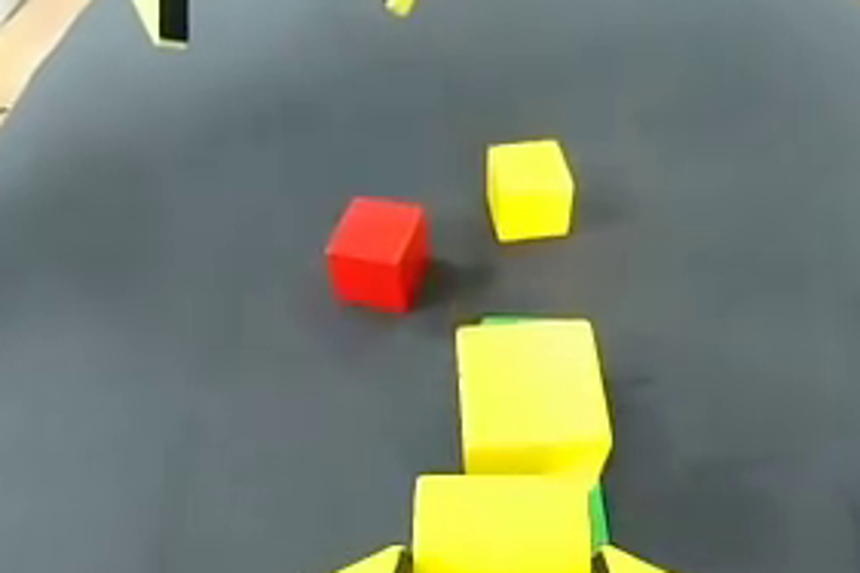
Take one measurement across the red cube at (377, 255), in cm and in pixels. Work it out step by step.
Actual span ≈ 4.0 cm
Edges: (369, 304), (386, 201)
Span in pixels = sqrt((386 - 369)^2 + (304 - 201)^2) = 104 px
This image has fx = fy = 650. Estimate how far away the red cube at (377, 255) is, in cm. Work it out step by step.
Distance from the camera = focal length * actual span / span in pixels = 650 * 4.0 / 104 = 25.0 cm
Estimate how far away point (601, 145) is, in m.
0.313
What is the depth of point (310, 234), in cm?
27.2
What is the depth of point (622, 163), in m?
0.305
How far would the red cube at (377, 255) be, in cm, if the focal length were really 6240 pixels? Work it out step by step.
Distance from the camera = focal length * actual span / span in pixels = 6240 * 4.0 / 104 = 240.0 cm
